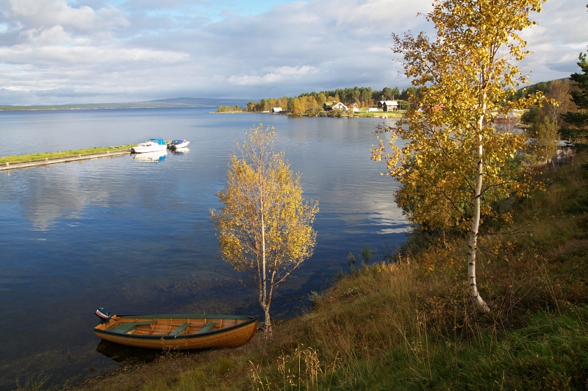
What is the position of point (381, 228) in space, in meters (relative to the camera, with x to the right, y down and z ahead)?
(7.04, 2.70, 30.56)

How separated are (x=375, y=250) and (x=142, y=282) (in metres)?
14.9

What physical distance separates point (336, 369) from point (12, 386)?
1309 centimetres

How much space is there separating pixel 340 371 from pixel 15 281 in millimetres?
22716

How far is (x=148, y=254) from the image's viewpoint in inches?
1010

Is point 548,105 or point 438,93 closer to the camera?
point 438,93

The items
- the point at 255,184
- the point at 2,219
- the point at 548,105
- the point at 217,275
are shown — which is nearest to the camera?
the point at 255,184

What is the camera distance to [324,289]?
67.4ft

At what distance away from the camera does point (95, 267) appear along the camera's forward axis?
23891 millimetres

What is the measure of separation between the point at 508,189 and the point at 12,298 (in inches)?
930

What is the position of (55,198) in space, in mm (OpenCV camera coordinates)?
(-25667, 277, 40719)

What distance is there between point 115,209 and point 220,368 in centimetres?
2904

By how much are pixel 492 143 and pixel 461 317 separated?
368 cm

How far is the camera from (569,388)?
4.32m

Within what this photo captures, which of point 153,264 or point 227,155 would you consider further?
point 227,155

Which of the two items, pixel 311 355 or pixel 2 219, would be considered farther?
pixel 2 219

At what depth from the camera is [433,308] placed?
28.1ft

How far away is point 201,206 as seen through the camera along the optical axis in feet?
120

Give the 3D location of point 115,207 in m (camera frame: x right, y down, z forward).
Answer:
(-17.49, 1.18, 36.97)

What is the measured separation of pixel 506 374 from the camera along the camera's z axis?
520cm

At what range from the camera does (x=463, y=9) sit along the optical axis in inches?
281

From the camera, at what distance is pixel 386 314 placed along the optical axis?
9.98 meters

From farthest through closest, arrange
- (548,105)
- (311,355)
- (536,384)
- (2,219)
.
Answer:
(548,105) → (2,219) → (311,355) → (536,384)
